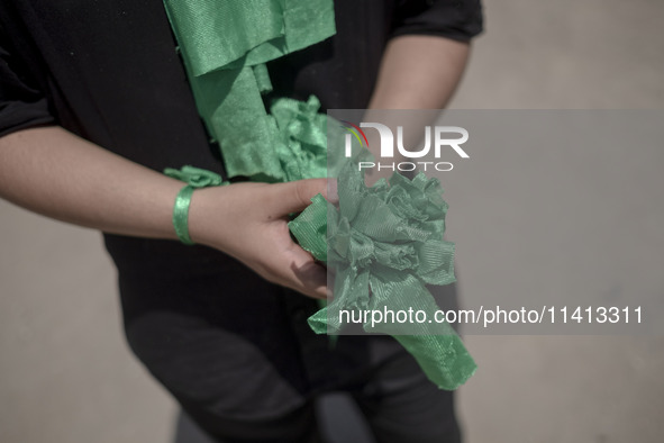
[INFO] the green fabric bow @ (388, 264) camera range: 0.578 metres
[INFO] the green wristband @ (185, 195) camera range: 0.657 metres
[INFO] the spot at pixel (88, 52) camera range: 0.628 metres
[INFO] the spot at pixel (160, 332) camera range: 0.810 metres
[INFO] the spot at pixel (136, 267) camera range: 0.787 metres
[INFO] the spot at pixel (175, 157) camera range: 0.704 metres
